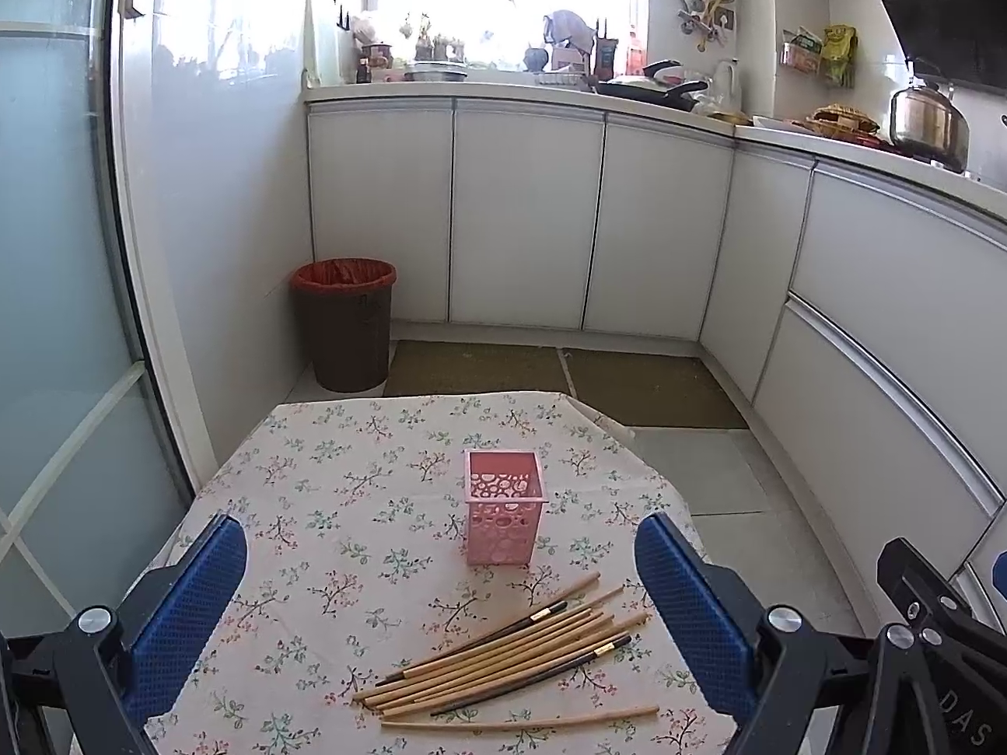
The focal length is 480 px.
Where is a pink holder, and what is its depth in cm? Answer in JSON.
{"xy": [497, 526], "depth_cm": 44.6}
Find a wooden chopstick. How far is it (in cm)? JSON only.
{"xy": [579, 634], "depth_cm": 39.7}
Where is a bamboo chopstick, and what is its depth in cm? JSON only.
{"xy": [652, 708], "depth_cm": 32.2}
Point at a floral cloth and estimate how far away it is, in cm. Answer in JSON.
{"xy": [346, 498], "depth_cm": 56.0}
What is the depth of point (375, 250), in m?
1.311
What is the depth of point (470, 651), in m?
0.383
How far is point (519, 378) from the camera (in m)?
1.316
